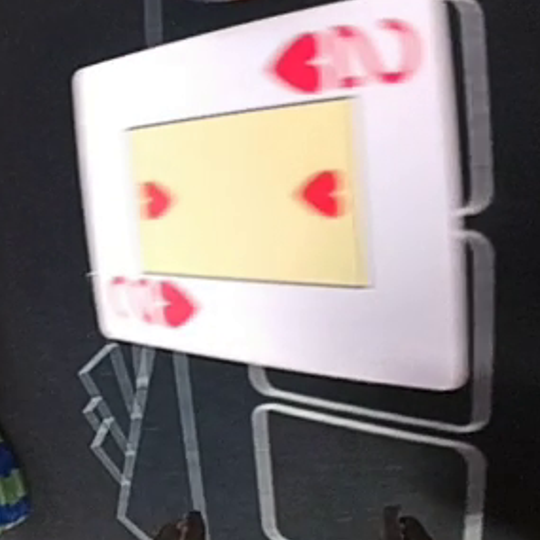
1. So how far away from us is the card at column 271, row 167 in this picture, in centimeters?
11.4 cm
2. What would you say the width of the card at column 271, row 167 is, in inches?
2.5 in
